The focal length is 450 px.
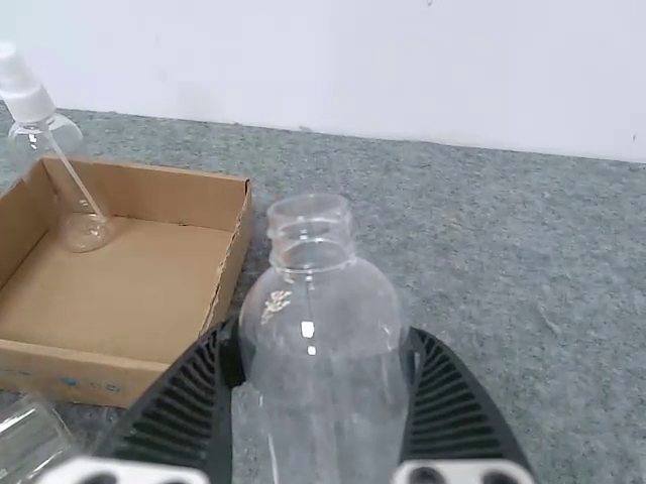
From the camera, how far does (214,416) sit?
3.62 inches

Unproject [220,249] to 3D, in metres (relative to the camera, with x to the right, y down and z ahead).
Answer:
(-0.086, 0.005, 0.347)

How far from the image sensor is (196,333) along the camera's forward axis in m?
0.30

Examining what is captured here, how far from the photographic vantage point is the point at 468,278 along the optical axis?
0.35 m

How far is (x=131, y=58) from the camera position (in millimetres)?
433

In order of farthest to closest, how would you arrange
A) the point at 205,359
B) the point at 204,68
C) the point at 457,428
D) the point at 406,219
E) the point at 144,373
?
the point at 204,68
the point at 406,219
the point at 144,373
the point at 205,359
the point at 457,428

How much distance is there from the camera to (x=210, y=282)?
0.33 meters

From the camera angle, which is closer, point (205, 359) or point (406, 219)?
point (205, 359)

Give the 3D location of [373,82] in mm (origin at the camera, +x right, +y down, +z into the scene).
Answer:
(39, -154, 437)

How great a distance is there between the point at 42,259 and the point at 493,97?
41.0cm

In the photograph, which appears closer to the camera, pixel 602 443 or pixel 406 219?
pixel 602 443

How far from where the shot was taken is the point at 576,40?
0.40m

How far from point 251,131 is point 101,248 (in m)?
0.19

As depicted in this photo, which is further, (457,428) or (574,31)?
(574,31)

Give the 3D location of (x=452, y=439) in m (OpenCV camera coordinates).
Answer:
(0.022, 0.036, 0.085)

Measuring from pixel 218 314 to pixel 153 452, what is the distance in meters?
0.21

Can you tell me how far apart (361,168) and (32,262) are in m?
0.28

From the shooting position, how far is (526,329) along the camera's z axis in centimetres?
32.0

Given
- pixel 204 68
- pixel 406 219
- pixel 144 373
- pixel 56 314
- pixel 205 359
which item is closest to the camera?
pixel 205 359

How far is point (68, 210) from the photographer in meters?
0.35

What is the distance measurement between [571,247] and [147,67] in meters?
0.42

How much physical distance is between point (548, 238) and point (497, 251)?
52mm

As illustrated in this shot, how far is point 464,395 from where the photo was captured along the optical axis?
9.4 centimetres
